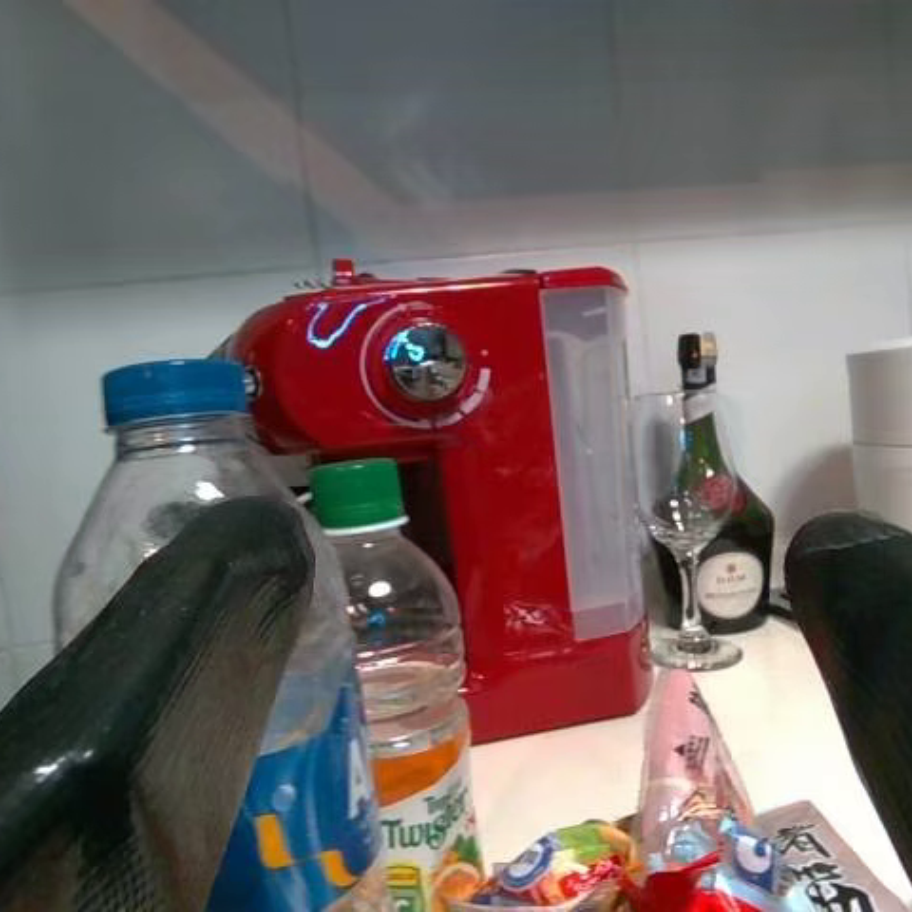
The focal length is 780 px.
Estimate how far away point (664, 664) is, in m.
0.57
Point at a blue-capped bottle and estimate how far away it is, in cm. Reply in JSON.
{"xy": [301, 783], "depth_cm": 14.9}
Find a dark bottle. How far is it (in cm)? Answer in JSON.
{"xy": [715, 512], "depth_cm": 58.8}
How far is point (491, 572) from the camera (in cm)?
46.8
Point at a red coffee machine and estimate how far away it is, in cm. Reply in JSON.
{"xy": [449, 477], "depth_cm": 46.4}
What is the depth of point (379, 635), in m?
0.24
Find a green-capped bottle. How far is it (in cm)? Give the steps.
Pixel: (384, 646)
Endpoints: (365, 459), (449, 873)
Apparent span = √((449 - 365)² + (873 - 459)²) = 422 px
True span ≈ 13.4 cm
Depth = focal length · true span / apparent span = 780 · 13.4 / 422 = 24.8 cm
